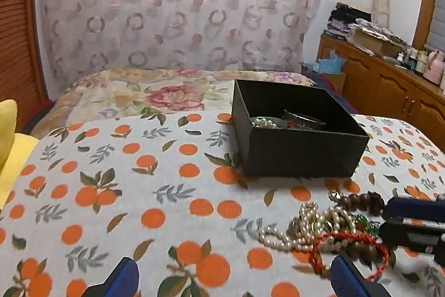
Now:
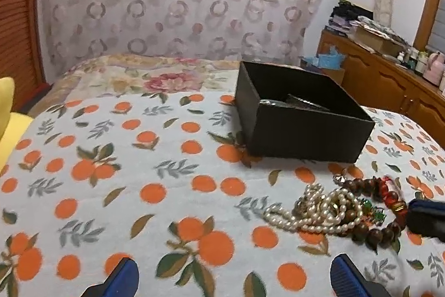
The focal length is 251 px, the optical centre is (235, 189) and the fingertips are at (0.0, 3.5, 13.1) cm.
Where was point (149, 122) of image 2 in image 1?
[148, 146]
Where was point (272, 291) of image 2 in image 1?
out of view
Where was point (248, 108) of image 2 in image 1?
[242, 130]
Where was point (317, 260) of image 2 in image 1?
[311, 279]
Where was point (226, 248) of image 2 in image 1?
[223, 270]
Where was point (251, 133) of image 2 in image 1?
[247, 155]
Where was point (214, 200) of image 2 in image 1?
[211, 224]
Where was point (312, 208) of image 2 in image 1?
[306, 228]
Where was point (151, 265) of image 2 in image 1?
[153, 288]
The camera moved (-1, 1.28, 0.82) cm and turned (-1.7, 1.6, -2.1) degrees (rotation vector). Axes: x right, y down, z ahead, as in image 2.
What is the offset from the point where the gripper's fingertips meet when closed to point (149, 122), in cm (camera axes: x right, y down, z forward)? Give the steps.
Match in image 1: (148, 146)
Lens distortion: too large to triangulate
Depth by eye ≈ 26.0 cm
Right of the camera ≈ -9.5 cm
Down from the camera ≈ -7.4 cm
Offset = (right, down, depth) - fingertips = (-9.5, -7.4, 26.0) - (0.0, 3.5, 13.1) = (-9.5, -10.9, 12.9) cm
Between the fingers? no
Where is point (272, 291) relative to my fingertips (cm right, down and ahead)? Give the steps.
Match in image 1: out of view, so can't triangulate
Depth by eye ≈ 14.9 cm
Right of the camera ≈ 2.3 cm
Down from the camera ≈ 6.4 cm
Offset = (right, down, depth) - fingertips = (2.3, 6.4, 14.9) - (0.0, 3.5, 13.1) = (2.3, 2.9, 1.8) cm
Between the fingers? no
